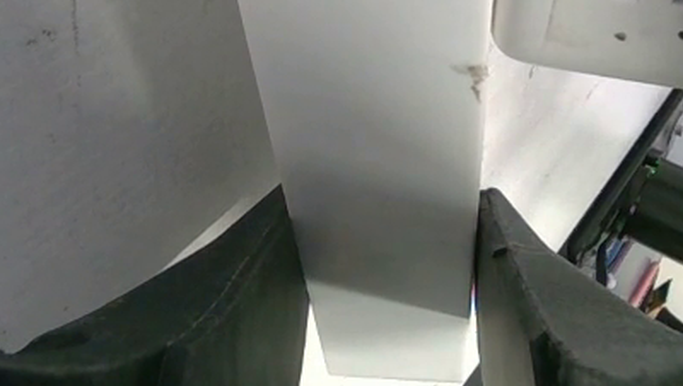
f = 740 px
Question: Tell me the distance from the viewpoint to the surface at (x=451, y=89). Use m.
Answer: 0.10 meters

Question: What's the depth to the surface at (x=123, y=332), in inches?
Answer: 3 inches

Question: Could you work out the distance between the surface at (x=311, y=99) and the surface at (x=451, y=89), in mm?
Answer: 19 millimeters

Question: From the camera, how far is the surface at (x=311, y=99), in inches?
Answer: 4 inches

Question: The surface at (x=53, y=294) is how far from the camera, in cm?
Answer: 13 centimeters

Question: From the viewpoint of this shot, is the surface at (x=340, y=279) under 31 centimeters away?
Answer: yep

